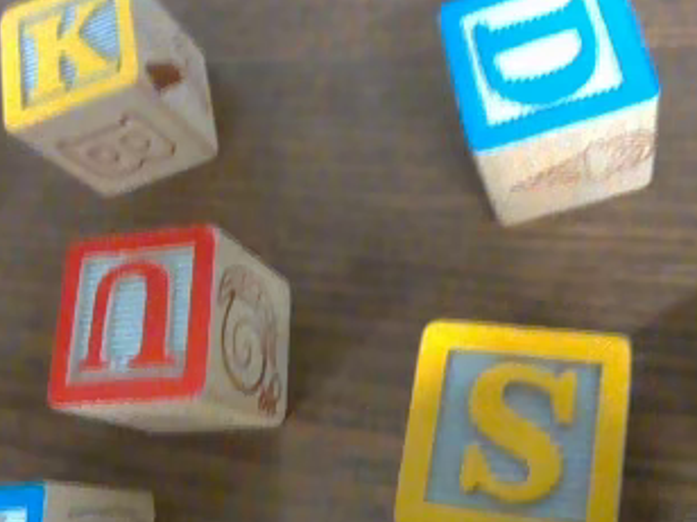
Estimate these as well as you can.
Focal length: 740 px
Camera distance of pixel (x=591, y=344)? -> About 3.9in
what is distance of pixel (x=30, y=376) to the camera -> About 6.7in
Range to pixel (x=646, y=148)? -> About 4.8in
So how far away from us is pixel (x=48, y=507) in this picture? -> About 4.8in
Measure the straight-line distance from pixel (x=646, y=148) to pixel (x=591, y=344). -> About 1.7in
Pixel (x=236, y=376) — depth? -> About 5.1in
